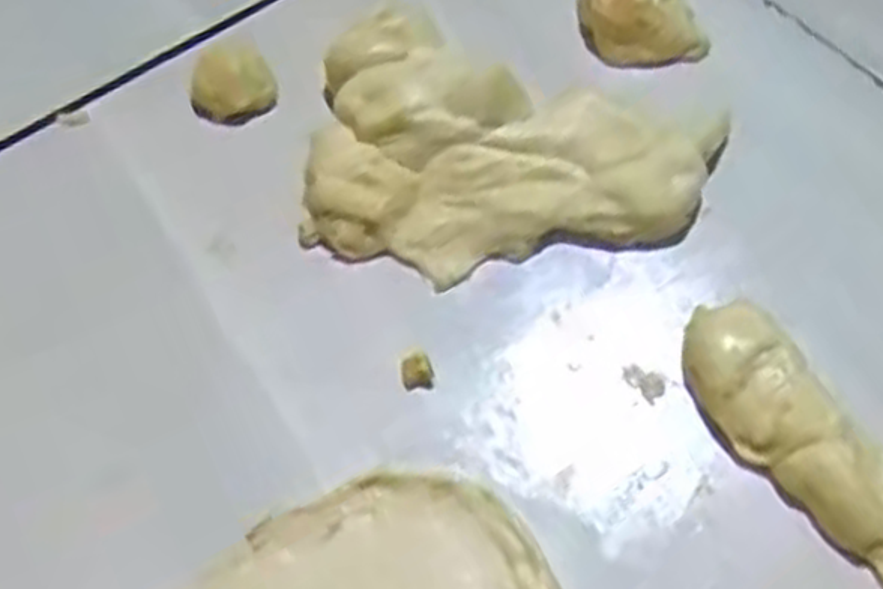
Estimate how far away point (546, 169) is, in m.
0.44
